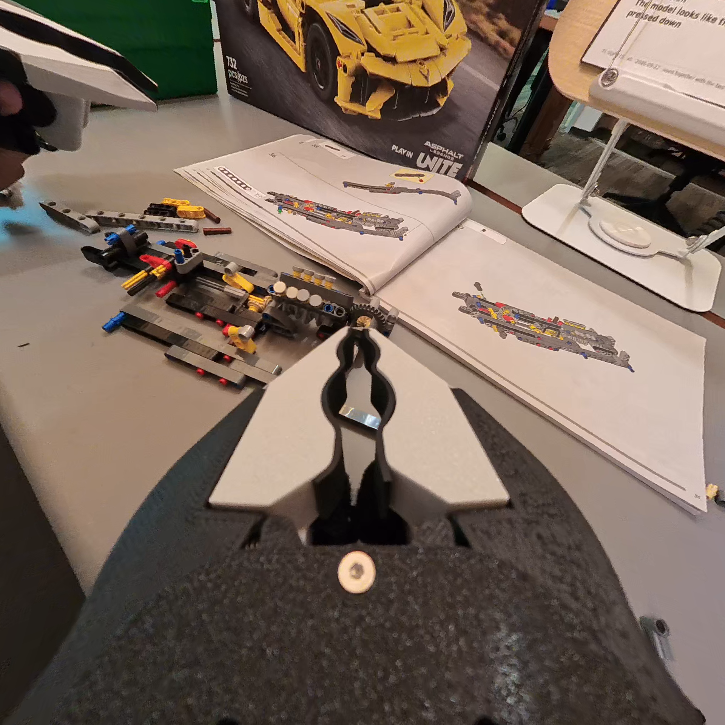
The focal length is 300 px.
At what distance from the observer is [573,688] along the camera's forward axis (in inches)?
1.52

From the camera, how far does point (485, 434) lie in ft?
0.261

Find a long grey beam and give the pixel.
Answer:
(129,221)

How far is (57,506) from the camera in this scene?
0.146 meters

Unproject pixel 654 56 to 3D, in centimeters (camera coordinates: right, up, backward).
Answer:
(24.1, 25.2, -25.1)

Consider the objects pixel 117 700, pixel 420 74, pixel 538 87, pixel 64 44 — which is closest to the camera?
pixel 117 700

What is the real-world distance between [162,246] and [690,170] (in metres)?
2.285

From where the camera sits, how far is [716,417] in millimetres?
240

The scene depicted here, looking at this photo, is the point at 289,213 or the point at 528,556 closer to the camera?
the point at 528,556

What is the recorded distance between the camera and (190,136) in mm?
373

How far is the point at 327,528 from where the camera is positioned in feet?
0.517

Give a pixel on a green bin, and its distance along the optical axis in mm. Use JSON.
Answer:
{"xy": [118, 39], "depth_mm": 347}

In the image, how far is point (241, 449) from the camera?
7.6cm

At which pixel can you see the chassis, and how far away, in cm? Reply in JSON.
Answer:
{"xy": [219, 298], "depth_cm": 23.3}

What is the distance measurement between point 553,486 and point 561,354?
0.732 ft

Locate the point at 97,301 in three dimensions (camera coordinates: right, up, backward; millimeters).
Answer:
(-188, 44, -216)

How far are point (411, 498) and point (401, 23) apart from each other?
450 mm

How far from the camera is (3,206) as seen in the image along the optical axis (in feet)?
0.841

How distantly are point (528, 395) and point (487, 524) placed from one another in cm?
18.9

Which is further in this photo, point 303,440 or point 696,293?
point 696,293
